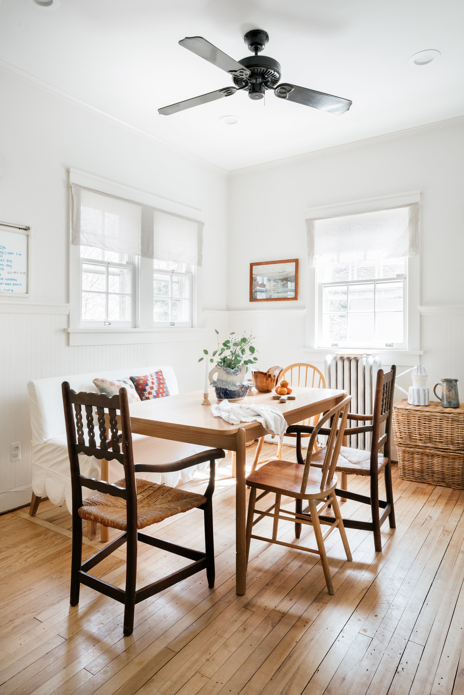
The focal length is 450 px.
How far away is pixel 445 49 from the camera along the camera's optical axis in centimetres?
282

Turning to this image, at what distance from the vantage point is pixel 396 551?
244 cm

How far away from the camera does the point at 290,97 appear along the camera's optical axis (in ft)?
8.60

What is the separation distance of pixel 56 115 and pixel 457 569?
12.7ft

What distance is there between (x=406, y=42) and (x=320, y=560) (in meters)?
3.08

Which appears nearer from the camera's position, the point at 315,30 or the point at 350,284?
the point at 315,30

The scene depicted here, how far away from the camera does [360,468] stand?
243 cm

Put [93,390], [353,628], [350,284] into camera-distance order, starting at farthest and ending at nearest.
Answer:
[350,284], [93,390], [353,628]

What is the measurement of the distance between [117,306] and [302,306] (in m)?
1.89

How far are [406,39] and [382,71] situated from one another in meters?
0.36

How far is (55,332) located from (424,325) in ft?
10.1

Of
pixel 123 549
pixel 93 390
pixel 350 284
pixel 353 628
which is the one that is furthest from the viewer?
pixel 350 284

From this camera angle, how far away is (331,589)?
203 centimetres

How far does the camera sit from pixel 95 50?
2846 mm

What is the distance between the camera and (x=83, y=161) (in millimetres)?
3539

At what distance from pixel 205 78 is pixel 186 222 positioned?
152 cm

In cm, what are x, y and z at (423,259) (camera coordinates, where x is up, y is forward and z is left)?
(78, 399, -170)

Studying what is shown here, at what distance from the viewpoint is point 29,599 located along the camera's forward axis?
1998 mm

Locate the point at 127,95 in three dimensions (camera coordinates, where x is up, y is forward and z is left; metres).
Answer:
(1.92, 3.41, 0.80)

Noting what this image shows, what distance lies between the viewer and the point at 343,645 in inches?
66.7

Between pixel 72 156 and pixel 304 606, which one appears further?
pixel 72 156

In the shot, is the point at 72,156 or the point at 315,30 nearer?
the point at 315,30

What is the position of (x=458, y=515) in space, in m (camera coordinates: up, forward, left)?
(-1.10, 2.95, -1.49)
